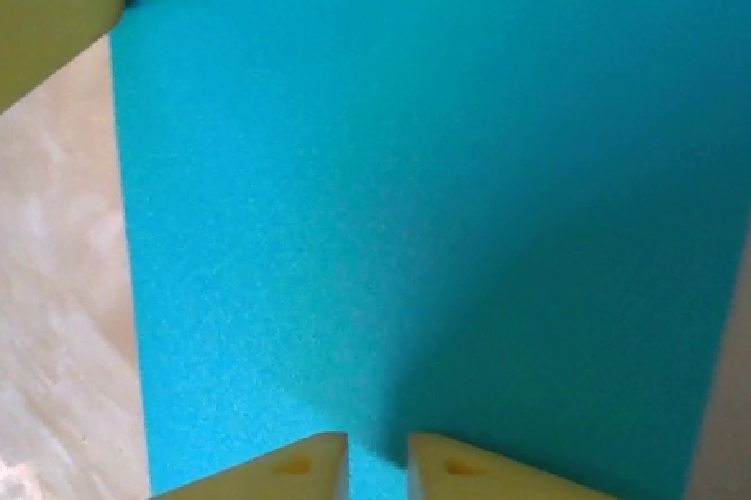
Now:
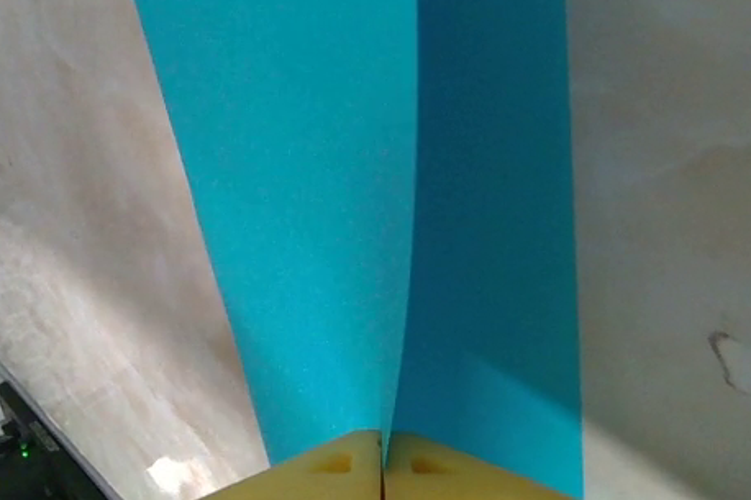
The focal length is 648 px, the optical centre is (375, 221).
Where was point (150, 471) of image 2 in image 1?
out of view
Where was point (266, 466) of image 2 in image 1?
[154, 479]
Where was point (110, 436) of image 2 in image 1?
out of view
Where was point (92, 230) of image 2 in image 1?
out of view
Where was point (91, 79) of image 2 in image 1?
out of view
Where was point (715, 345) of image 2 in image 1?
out of view
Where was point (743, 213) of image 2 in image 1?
out of view
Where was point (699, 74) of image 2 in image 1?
out of view
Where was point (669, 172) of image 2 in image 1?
out of view
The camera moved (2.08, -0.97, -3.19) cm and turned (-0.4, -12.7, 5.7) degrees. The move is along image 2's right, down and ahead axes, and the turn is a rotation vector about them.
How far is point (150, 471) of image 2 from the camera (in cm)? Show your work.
Match in image 1: out of view, so can't triangulate
Estimated depth ~ 28.8 cm
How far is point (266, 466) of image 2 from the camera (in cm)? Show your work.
Match in image 1: (154, 479)
Lens distortion: small
With the camera's turn undone = (154, 479) rotated by (0.4, 12.7, -5.7) degrees = (330, 475)
Shift in x = 330 - 266 = 64 px
Pixels from centre = 330 - 375 = -45 px
Depth = (focal length * move right - pixels from centre * move ahead) / shift = (648 * 2.08 - (-45) * (-3.19)) / 64 = (1347.84 - 143.55) / 64 = 1204.29 / 64 = 18.8 cm
